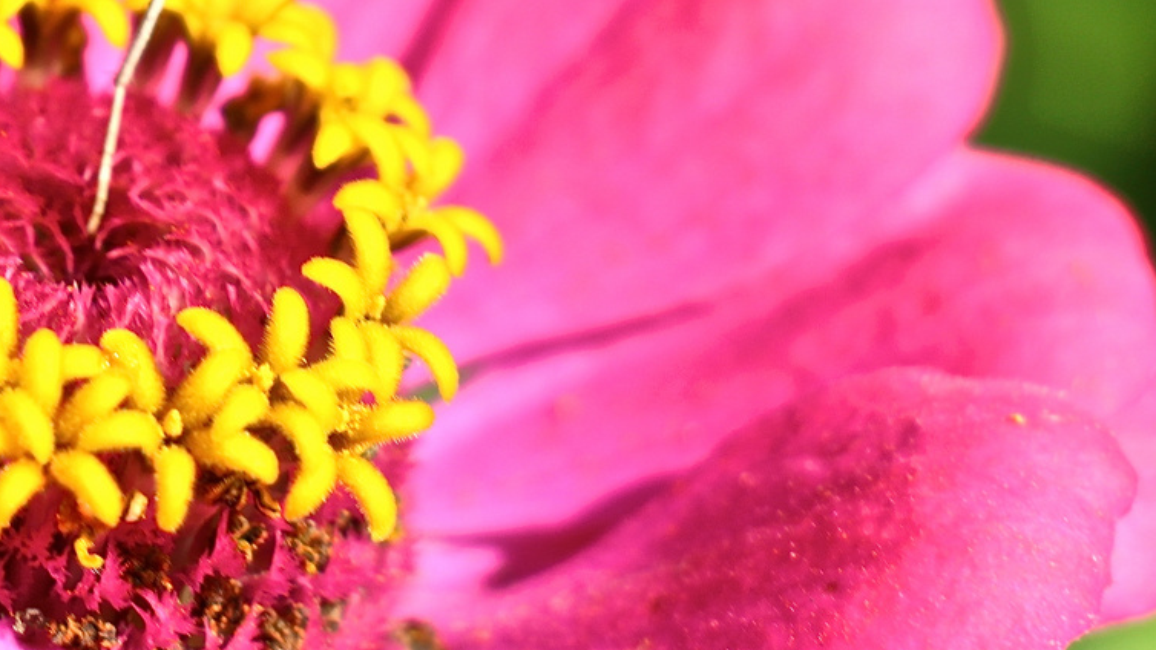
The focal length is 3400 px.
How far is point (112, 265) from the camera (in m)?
0.096
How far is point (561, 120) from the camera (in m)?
0.113
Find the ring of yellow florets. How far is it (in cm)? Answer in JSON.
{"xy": [95, 382], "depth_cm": 9.1}
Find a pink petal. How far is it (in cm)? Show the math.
Location: (791, 341)
Edge pixels: (426, 466), (1141, 252)
Span in the image = sqrt((1141 - 426)^2 + (466 - 252)^2) = 746 px
True span: about 2.4 cm
Depth = focal length * true span / span in the image = 3400 * 2.4 / 746 = 10.9 cm
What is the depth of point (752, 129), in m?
0.111
